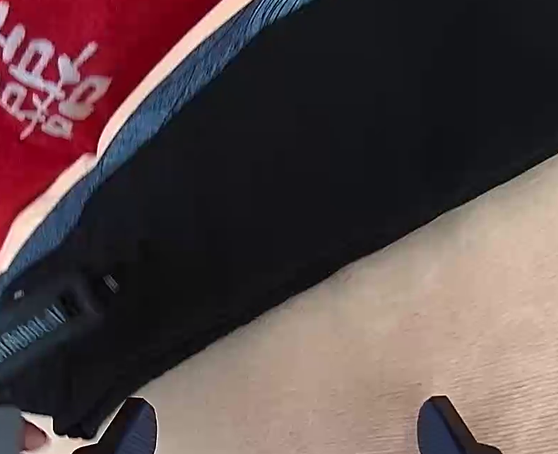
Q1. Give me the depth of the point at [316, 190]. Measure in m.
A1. ~0.201 m

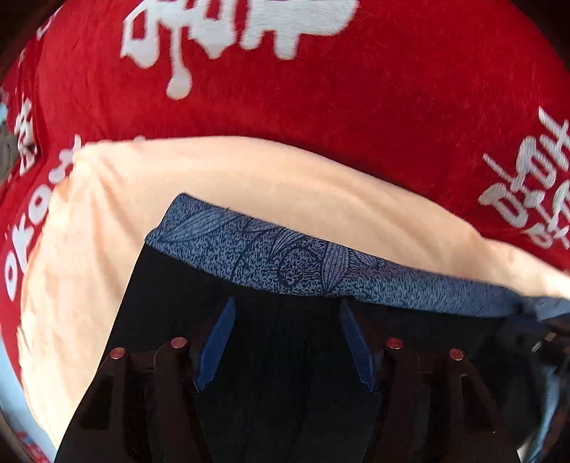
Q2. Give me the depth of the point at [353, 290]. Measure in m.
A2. ~0.114 m

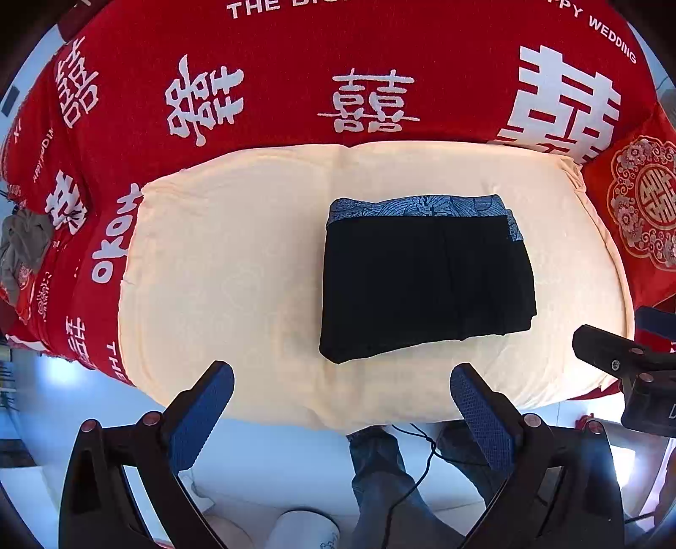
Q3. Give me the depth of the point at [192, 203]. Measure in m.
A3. ~0.472 m

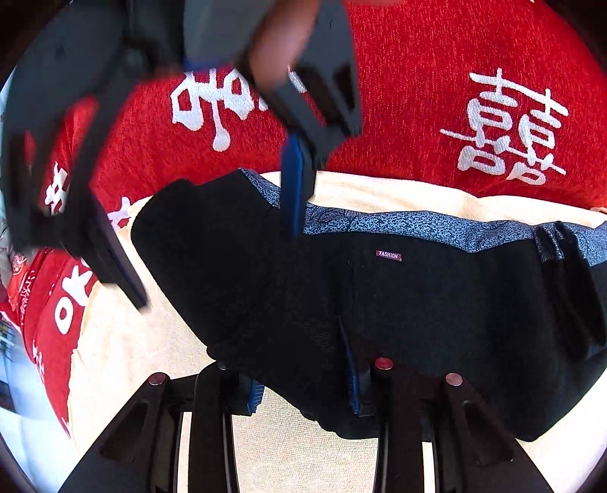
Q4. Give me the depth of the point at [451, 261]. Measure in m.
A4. ~0.178 m

